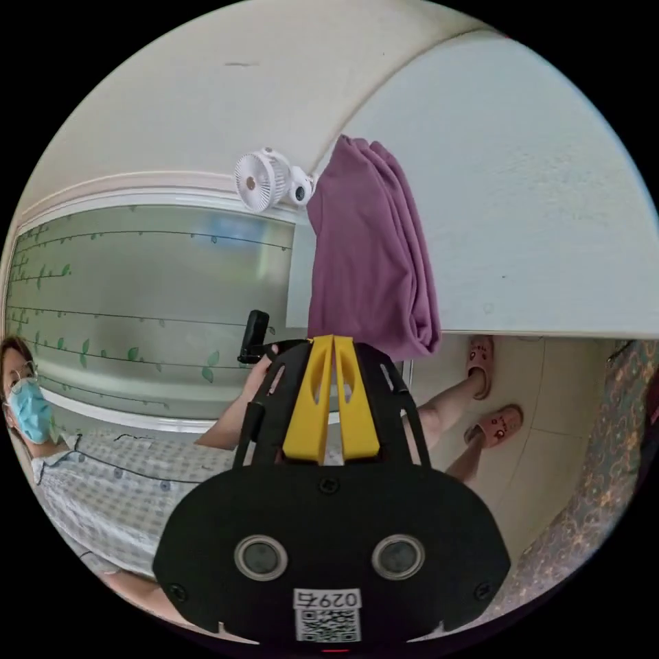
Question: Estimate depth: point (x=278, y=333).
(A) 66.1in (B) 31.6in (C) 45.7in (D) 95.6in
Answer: B

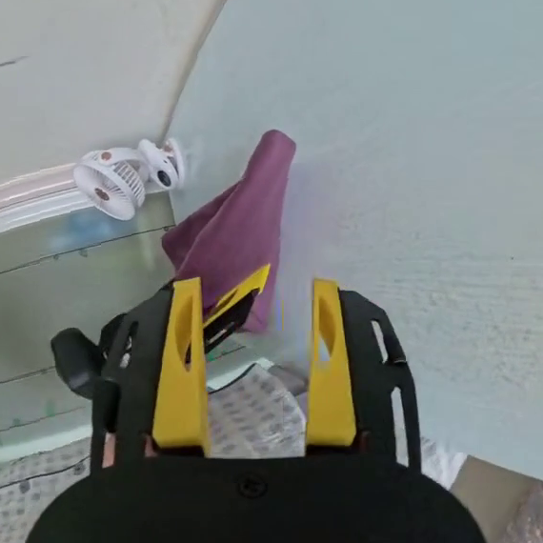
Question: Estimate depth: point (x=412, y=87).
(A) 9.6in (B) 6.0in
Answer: B

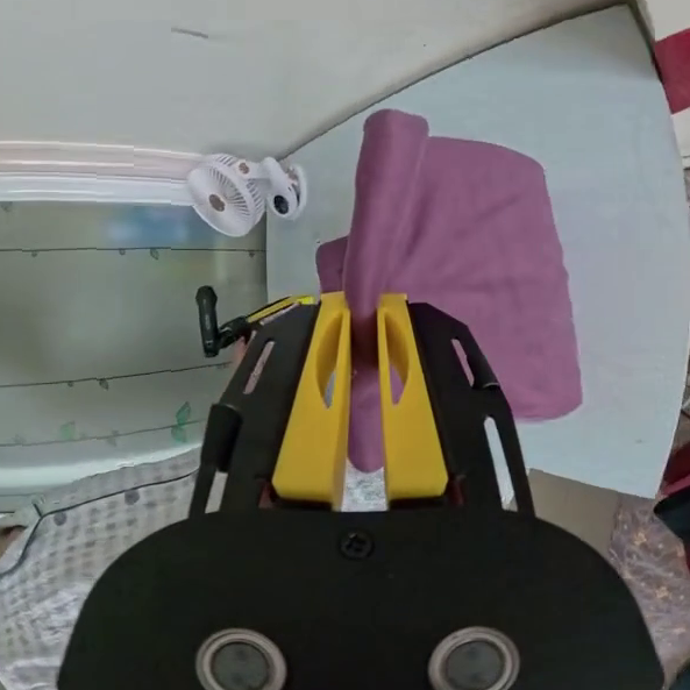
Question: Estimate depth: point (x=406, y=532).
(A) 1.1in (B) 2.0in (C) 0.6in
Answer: B

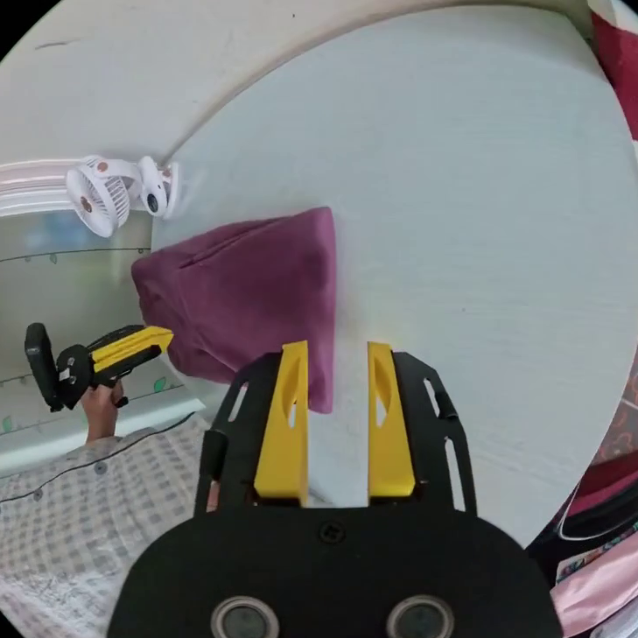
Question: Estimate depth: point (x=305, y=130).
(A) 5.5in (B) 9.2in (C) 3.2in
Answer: B

